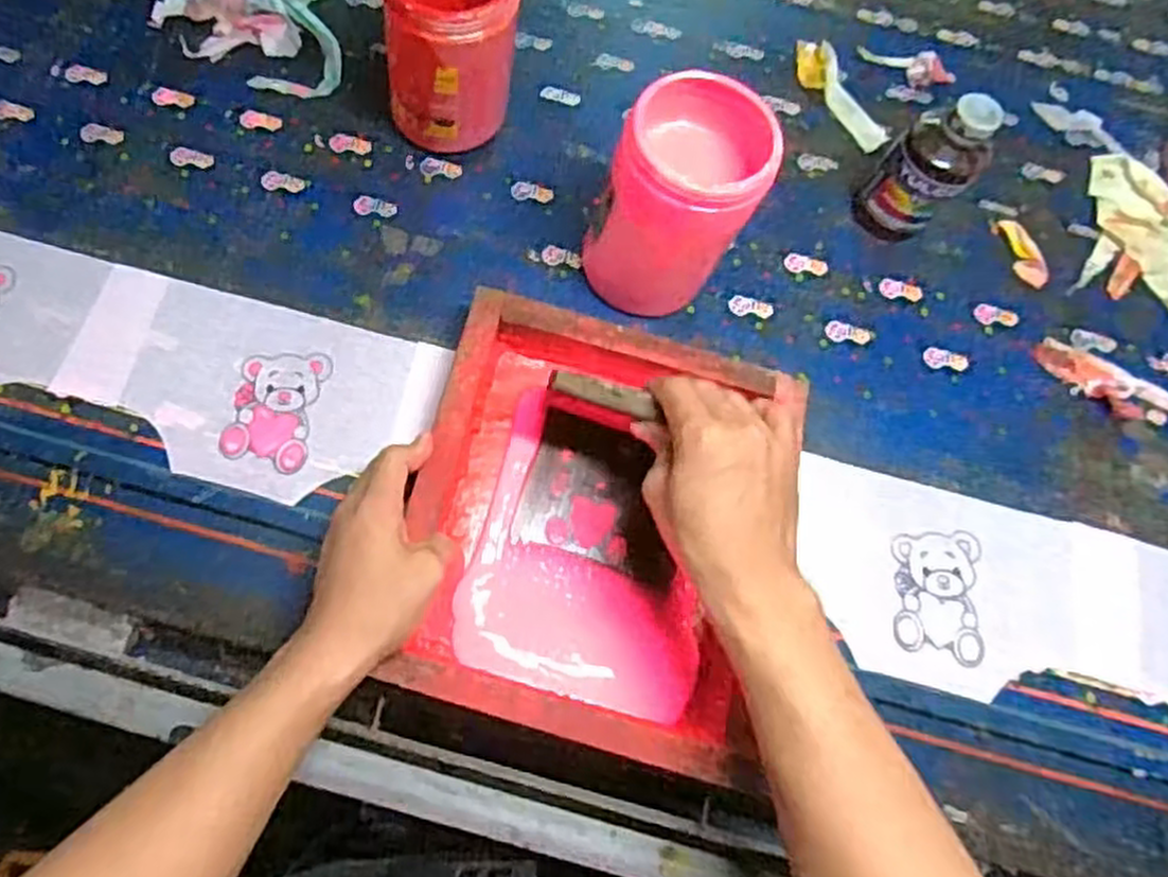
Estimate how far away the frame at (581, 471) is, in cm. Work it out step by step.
Edge pixels: (380, 676), (763, 788)
Actual size ≈ 26.4 cm
Size in pixels = √((763 - 380)² + (788 - 676)²) = 399 px
Focal length ≈ 810 px
Depth = focal length × actual size / size in pixels = 810 × 26.4 / 399 = 53.6 cm
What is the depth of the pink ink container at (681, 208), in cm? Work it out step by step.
Edge pixels: (723, 74), (645, 317)
Actual size ≈ 17.3 cm
Size in pixels = √((723 - 645)² + (317 - 74)²) = 255 px
Depth = focal length × actual size / size in pixels = 810 × 17.3 / 255 = 55.0 cm
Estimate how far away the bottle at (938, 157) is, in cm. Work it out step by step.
Edge pixels: (862, 226), (999, 103)
Actual size ≈ 13.9 cm
Size in pixels = √((999 - 862)² + (226 - 103)²) = 184 px
Depth = focal length × actual size / size in pixels = 810 × 13.9 / 184 = 61.2 cm
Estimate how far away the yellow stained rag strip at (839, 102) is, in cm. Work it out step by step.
Edge pixels: (800, 41), (872, 153)
Actual size ≈ 11.8 cm
Size in pixels = √((872 - 800)² + (153 - 41)²) = 133 px
Depth = focal length × actual size / size in pixels = 810 × 11.8 / 133 = 71.9 cm
